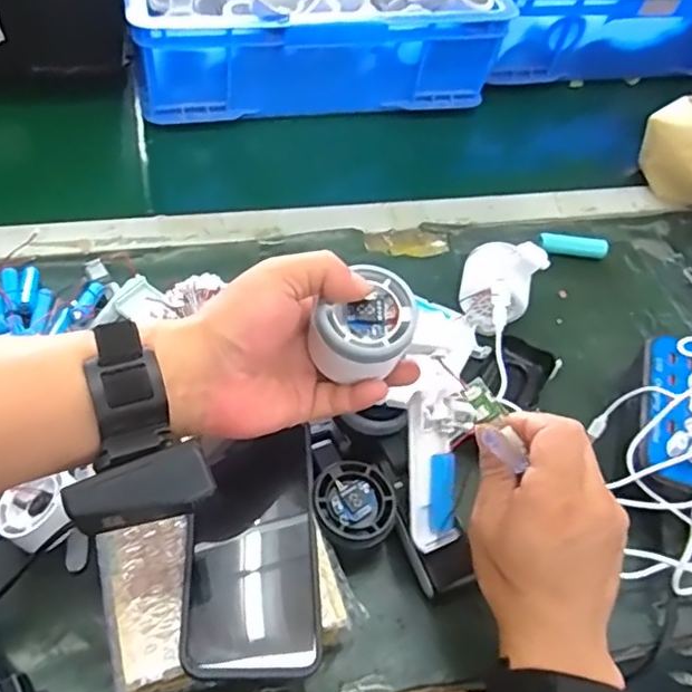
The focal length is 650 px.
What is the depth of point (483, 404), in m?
0.387
